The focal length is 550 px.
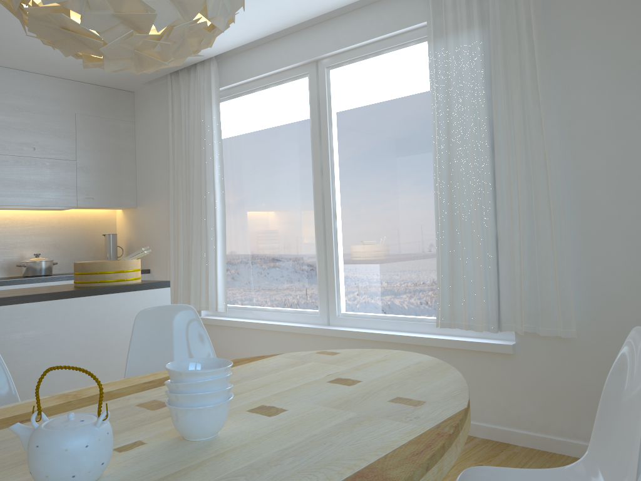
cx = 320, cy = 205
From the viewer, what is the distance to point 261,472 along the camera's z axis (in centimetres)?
103

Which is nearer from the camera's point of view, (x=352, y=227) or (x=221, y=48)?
(x=352, y=227)

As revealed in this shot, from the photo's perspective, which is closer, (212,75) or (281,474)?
(281,474)

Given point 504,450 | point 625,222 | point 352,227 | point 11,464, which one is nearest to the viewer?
point 11,464

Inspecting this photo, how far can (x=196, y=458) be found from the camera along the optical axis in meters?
1.11

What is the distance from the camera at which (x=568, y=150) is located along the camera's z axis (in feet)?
9.38

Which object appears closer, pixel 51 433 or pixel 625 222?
pixel 51 433

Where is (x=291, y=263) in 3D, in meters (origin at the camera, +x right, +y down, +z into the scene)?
(-0.22, 0.44, 4.23)

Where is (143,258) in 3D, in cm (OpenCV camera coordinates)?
(-171, 51, 535)

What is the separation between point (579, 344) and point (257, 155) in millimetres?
2716

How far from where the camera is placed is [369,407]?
55.0 inches

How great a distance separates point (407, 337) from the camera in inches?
134

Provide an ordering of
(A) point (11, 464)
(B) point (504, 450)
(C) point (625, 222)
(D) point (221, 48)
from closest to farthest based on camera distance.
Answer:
(A) point (11, 464) → (C) point (625, 222) → (B) point (504, 450) → (D) point (221, 48)

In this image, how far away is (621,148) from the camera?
2.70 metres

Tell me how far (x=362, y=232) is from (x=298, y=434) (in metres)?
2.62

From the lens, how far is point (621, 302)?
2691 millimetres

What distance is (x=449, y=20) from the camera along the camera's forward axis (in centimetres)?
323

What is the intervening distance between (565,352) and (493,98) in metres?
1.39

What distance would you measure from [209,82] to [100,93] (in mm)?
1258

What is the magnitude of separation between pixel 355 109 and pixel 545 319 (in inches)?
72.9

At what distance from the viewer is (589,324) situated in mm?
2781

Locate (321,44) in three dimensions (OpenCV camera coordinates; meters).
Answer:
(0.01, -1.15, 3.95)

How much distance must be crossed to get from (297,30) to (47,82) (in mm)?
2364
